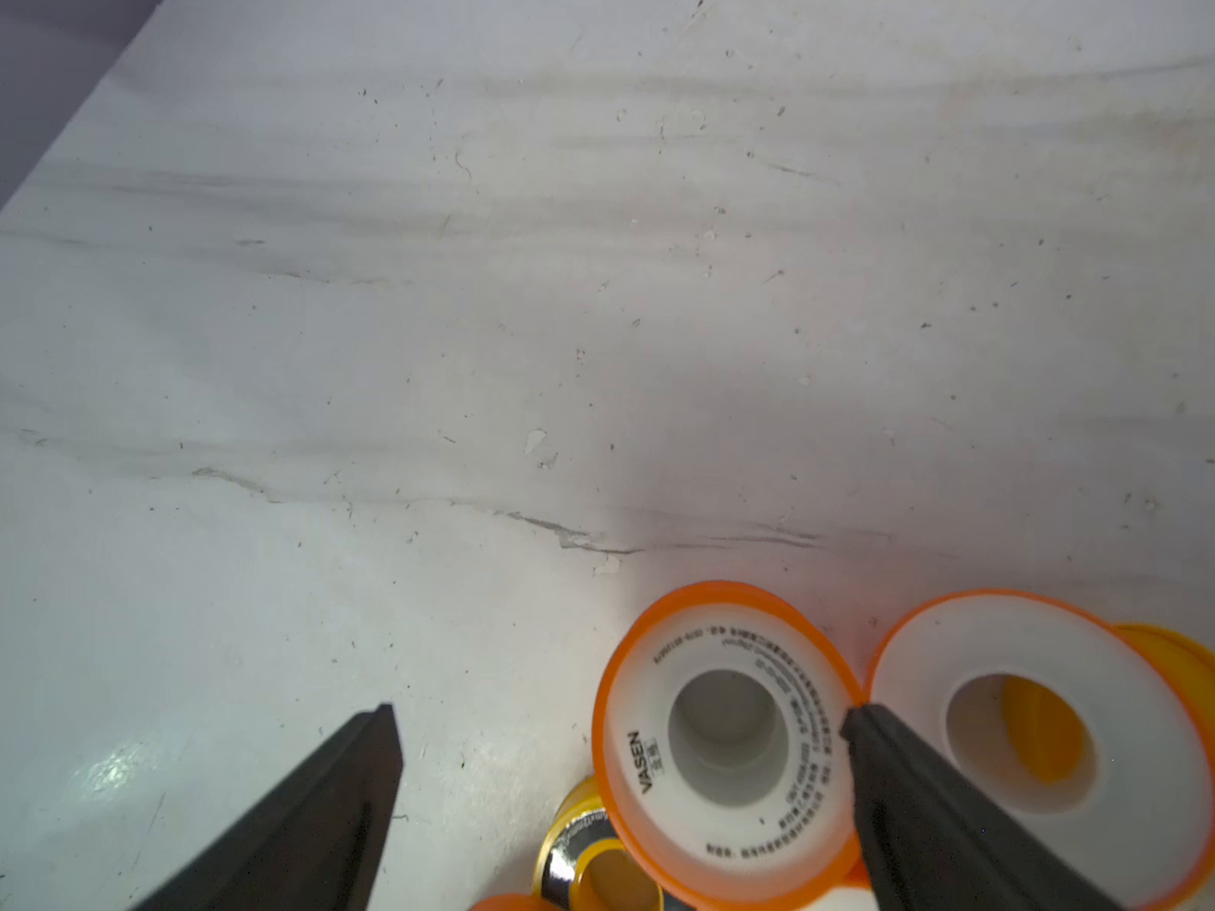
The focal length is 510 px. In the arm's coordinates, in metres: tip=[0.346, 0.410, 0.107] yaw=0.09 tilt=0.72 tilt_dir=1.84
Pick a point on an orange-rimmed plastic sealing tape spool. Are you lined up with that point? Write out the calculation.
Orange-rimmed plastic sealing tape spool: at (715, 659)
Where the gripper would land if lowered vertically: (642, 686)
Error right in the picture ≈ 0.020 m
Error up in the picture ≈ 0.007 m
Picture right, in the arm's axes = (cos(yaw), sin(yaw)) = (cos(0.09), sin(0.09)) = (0.996, 0.090)
Picture up, in the arm's axes = (-sin(yaw), cos(yaw)) = (-0.090, 0.996)
Move = error right · picture right + error up · picture up = 0.020 · (0.996, 0.090) + 0.007 · (-0.090, 0.996) = (0.019, 0.009) m
New position = tip + move = (0.346, 0.410) + (0.019, 0.009) = (0.365, 0.419) m
Length of the move = √(0.019² + 0.009²) = 0.021 m
Lined up (within 0.02 m)? 0.021 ≥ 0.02, so no
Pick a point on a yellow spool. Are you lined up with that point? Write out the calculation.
Yellow spool: at (1044, 729)
Where the gripper would land if lowered vertically: (642, 686)
Error right in the picture ≈ 0.112 m
Error up in the picture ≈ -0.012 m
Picture right, in the arm's axes = (cos(yaw), sin(yaw)) = (cos(0.09), sin(0.09)) = (0.996, 0.090)
Picture up, in the arm's axes = (-sin(yaw), cos(yaw)) = (-0.090, 0.996)
Move = error right · picture right + error up · picture up = 0.112 · (0.996, 0.090) + (-0.012) · (-0.090, 0.996) = (0.113, -0.002) m
New position = tip + move = (0.346, 0.410) + (0.113, -0.002) = (0.459, 0.408) m
Length of the move = √(0.113² + (-0.002)²) = 0.113 m
Lined up (within 0.02 m)? 0.113 ≥ 0.02, so no
